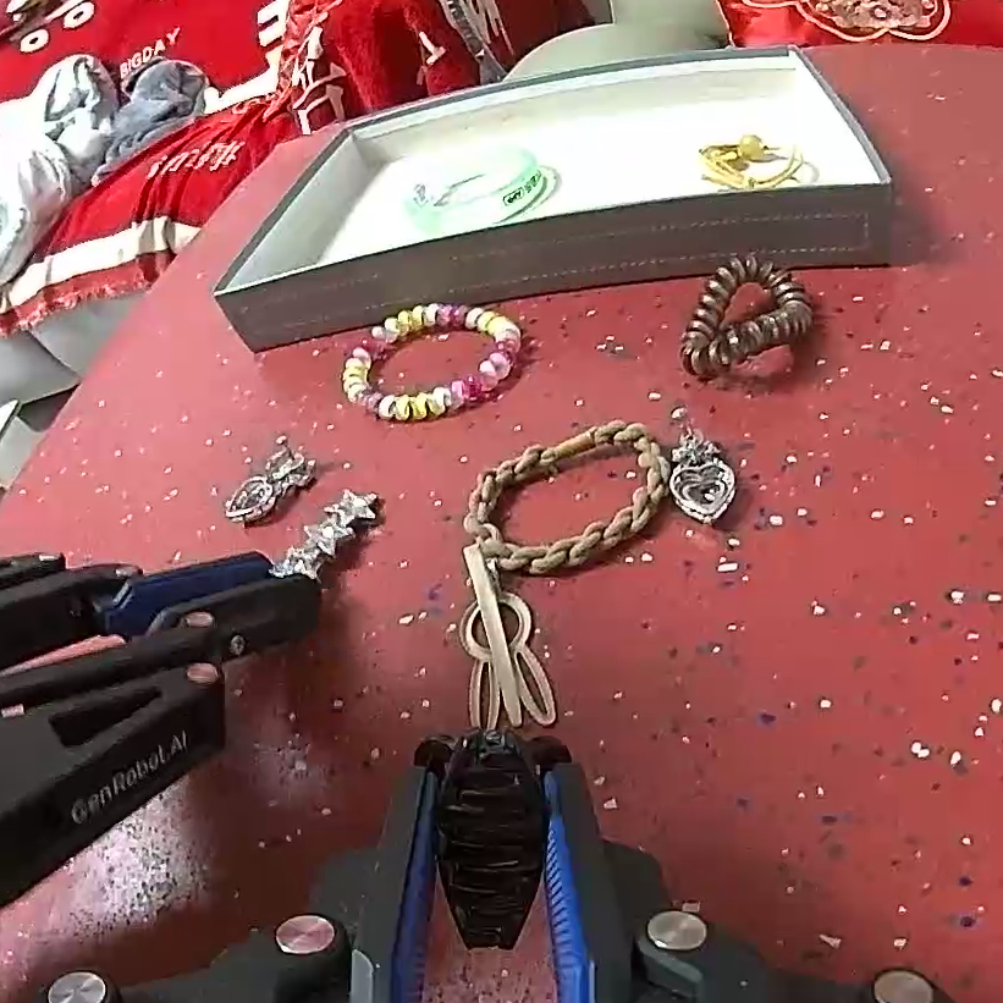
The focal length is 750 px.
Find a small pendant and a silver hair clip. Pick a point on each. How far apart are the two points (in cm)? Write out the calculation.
Small pendant: pixel (703, 481), depth ~ 20.1 cm
Silver hair clip: pixel (290, 470), depth ~ 26.0 cm
Gap across the image ~ 13.0 cm
Depth gap = 26.0 - 20.1 = 5.9 cm
Total distance = sqrt(gap across the image**2 + depth gap**2) = sqrt(13.0**2 + 5.9**2) = 14.3 cm
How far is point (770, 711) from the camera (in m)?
0.164
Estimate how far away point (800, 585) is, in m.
0.179
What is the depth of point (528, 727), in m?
0.181
